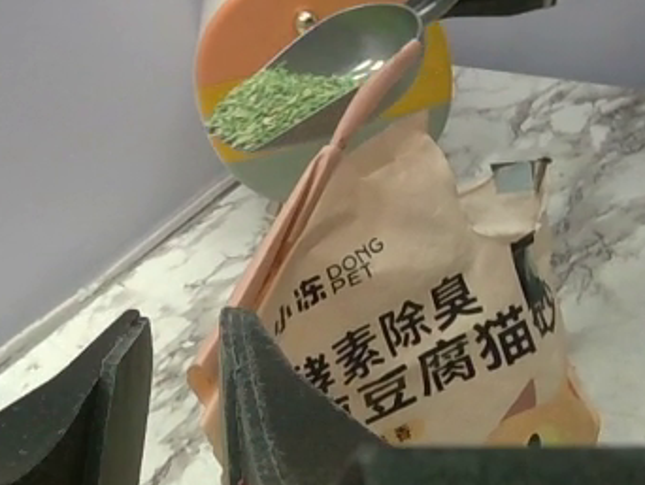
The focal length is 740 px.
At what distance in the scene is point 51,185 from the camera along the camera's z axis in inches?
28.46

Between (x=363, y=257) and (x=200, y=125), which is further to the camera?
(x=200, y=125)

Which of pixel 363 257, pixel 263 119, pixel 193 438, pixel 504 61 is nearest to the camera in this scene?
pixel 363 257

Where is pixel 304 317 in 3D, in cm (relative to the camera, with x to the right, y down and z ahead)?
(-0.9, 3.2, 32.2)

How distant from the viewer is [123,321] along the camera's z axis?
12.9cm

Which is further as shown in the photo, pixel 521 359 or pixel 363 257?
pixel 521 359

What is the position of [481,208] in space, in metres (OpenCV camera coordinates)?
(0.091, -0.020, 0.445)

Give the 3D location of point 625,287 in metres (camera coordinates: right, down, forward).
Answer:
(0.230, 0.035, 0.605)

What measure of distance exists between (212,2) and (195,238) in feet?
0.82

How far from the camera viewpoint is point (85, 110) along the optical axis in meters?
0.73

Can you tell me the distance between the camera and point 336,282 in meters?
0.33

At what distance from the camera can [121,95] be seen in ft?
2.47

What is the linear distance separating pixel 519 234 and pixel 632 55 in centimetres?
56.8

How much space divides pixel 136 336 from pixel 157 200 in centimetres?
72.4

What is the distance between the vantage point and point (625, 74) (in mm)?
856

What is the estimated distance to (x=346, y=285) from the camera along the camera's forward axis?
328mm

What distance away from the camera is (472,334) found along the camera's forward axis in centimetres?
35.7

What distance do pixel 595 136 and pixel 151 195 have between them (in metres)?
0.47

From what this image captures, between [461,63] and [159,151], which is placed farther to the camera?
[461,63]

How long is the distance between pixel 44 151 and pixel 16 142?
0.105 ft

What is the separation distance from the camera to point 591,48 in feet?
2.84

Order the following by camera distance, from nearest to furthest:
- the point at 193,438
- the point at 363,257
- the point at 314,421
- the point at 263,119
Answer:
the point at 314,421 < the point at 363,257 < the point at 263,119 < the point at 193,438

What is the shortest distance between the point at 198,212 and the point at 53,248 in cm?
17.2
